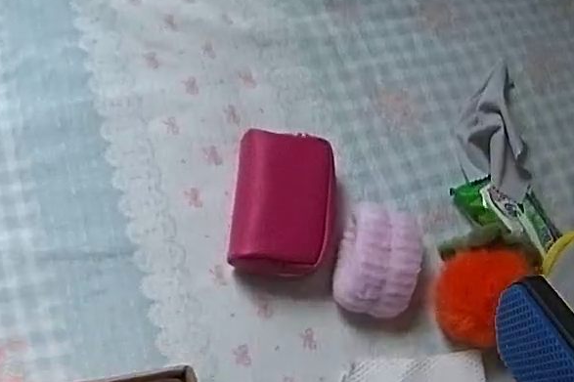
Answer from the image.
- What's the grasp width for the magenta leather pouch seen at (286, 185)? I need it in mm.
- ~72 mm
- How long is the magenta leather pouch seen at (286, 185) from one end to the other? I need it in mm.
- ~102 mm
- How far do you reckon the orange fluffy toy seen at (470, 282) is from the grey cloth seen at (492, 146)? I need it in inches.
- ~5.0 in
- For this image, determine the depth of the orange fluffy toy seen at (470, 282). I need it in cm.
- ~38.4 cm
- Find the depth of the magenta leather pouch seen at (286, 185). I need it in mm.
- ~422 mm
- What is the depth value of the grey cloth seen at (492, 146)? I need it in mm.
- ~461 mm
